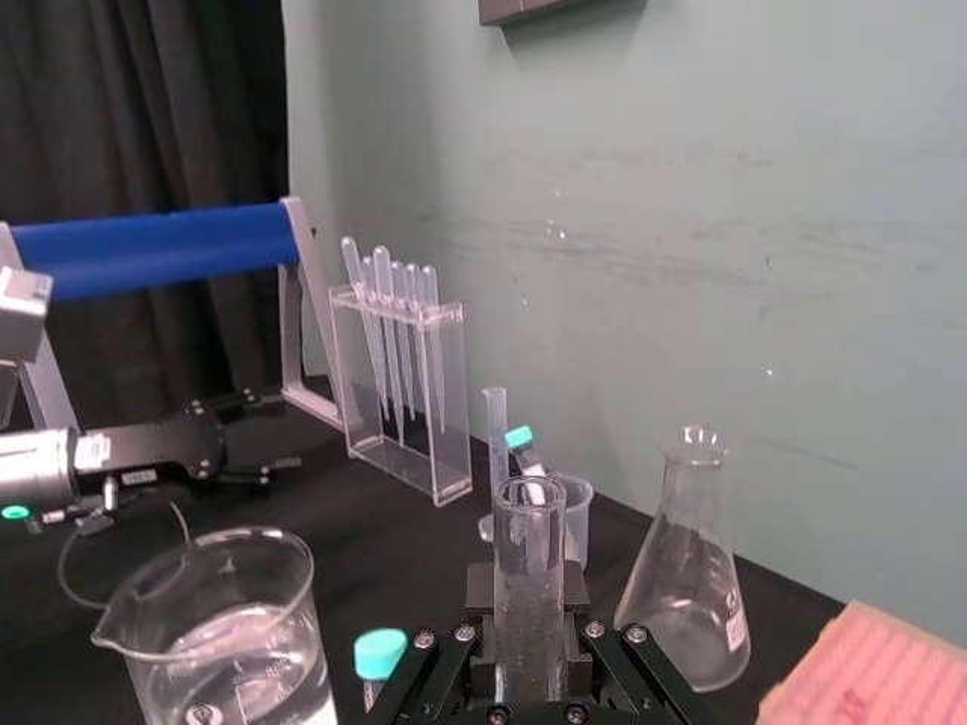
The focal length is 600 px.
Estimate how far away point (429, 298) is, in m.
0.535
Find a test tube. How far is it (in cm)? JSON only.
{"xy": [529, 527], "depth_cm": 14.2}
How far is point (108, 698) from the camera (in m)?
0.380
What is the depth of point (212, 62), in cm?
95.2
